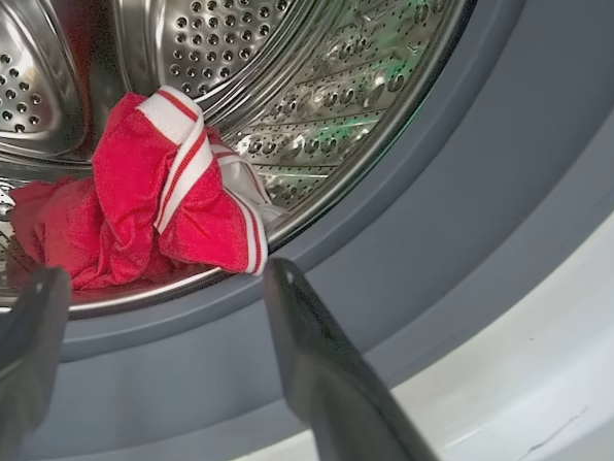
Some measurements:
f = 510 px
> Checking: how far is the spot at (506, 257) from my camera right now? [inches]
6.2 in
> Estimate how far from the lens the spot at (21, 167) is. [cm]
44.4 cm
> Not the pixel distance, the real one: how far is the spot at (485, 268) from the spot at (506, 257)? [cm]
0.7 cm
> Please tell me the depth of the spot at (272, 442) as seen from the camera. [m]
0.178 m
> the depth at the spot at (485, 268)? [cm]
16.2 cm
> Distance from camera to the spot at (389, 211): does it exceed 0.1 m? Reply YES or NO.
YES
